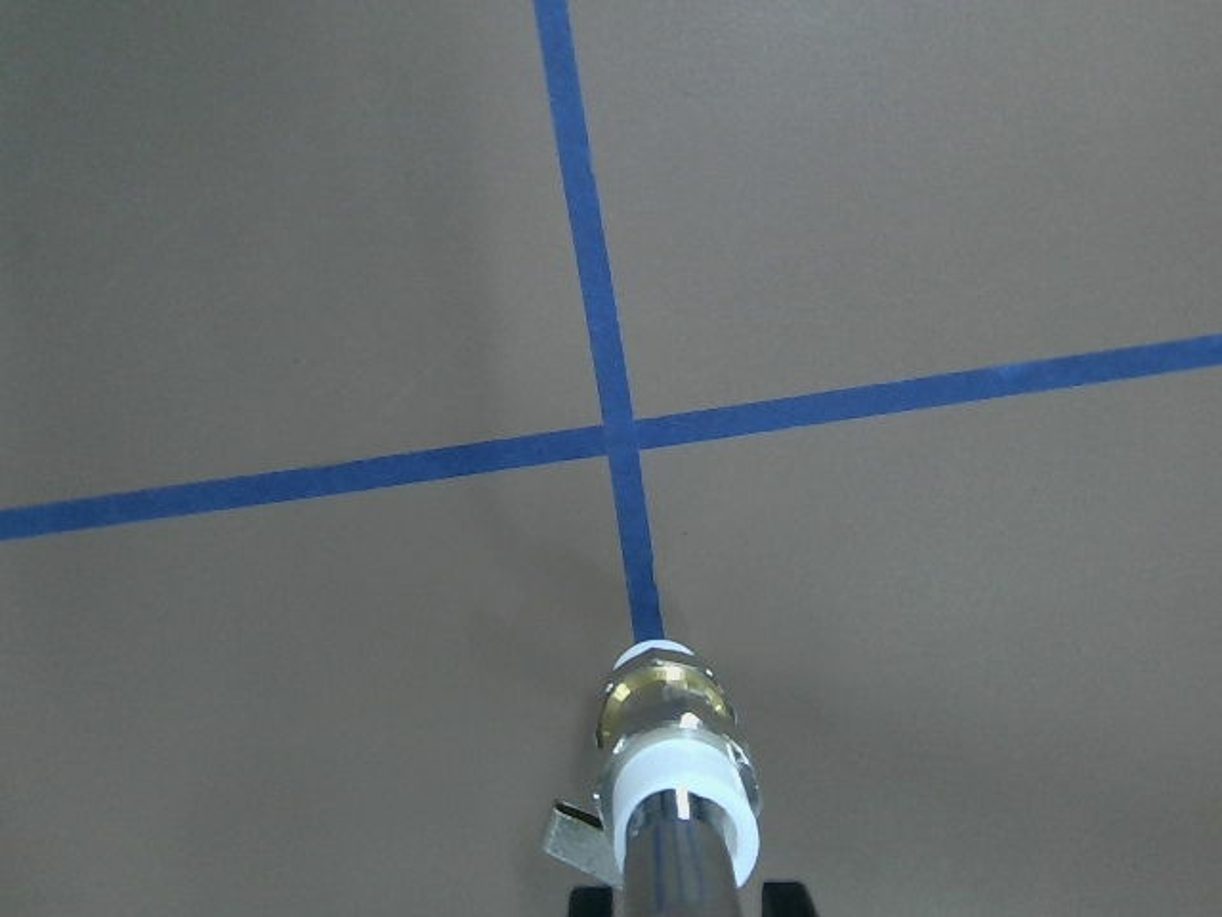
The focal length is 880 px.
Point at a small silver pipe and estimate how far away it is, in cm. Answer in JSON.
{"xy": [676, 864], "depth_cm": 16.3}
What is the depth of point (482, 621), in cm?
29.0
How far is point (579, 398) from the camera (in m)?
0.282
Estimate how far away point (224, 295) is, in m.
0.278
